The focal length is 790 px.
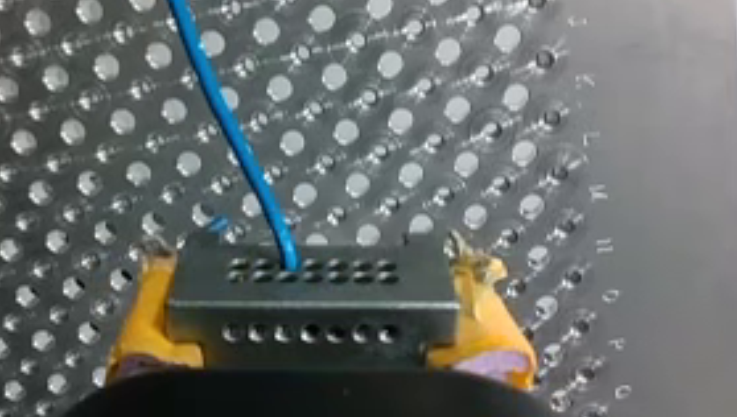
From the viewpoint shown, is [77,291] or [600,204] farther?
[77,291]

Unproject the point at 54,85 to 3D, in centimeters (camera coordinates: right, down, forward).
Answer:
(-11.7, -4.6, 28.8)

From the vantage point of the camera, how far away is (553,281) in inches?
11.85

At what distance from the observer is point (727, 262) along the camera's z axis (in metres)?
0.296

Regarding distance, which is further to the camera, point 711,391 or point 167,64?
point 711,391

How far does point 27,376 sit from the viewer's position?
32.2 cm

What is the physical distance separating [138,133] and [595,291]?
0.592 ft

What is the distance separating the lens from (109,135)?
0.292m

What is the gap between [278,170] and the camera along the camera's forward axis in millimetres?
295

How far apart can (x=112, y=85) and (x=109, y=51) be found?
0.012m

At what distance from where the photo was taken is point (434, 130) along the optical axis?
28.7cm

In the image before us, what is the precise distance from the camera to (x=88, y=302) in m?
0.312

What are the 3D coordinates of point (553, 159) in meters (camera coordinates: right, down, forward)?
(0.065, -0.017, 0.288)

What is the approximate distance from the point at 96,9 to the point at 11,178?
74mm

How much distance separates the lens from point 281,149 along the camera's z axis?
291 mm

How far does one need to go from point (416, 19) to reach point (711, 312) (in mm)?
153
